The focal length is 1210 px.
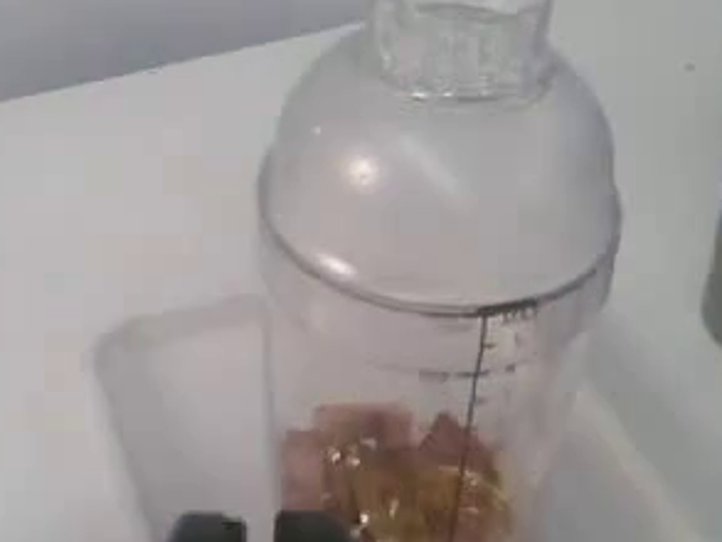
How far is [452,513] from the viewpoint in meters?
0.329

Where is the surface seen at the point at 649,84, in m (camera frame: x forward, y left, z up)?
(0.637, -0.145, 0.095)

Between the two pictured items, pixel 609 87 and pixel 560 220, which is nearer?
pixel 560 220

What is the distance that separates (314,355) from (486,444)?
5.1 centimetres

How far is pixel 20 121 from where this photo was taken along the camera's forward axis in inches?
23.32

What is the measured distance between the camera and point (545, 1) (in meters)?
0.275

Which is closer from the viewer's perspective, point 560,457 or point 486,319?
point 486,319

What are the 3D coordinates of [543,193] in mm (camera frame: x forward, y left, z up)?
(282, -41, 18)

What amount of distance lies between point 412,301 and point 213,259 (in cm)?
24.1

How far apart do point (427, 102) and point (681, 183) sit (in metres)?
0.320

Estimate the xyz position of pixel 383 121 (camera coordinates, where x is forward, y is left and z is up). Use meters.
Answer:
(0.280, -0.005, 0.034)

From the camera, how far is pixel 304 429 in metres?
0.324

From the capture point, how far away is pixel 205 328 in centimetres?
47.5

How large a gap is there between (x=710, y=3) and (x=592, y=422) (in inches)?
14.24

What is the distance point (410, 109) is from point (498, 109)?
20 mm

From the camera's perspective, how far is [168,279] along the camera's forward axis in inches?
19.74

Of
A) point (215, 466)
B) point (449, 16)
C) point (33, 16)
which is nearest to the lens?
point (449, 16)

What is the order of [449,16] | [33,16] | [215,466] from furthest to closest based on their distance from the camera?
[33,16] → [215,466] → [449,16]

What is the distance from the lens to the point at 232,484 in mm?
415

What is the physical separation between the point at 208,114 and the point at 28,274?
14.4 cm

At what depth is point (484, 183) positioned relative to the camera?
27.7 cm

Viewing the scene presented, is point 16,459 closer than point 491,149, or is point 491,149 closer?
point 491,149

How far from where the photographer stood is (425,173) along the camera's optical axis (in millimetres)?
277
